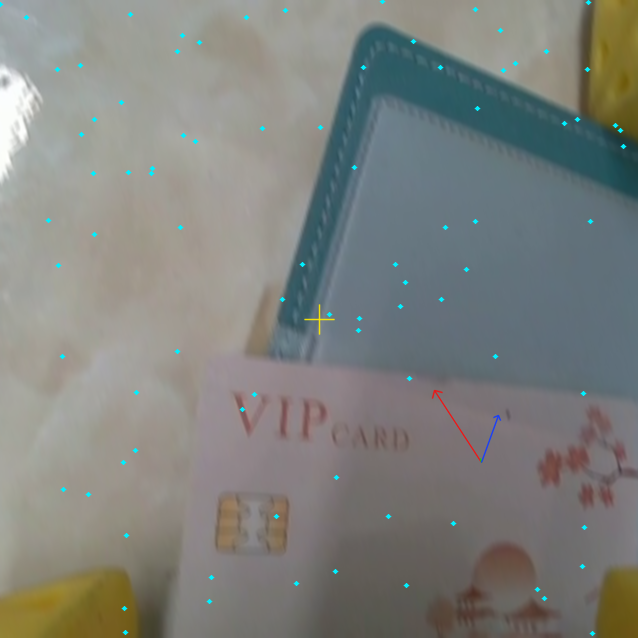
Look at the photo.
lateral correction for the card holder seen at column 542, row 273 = Right
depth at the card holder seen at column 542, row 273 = 13 cm
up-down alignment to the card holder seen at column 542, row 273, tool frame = Up: 3 cm
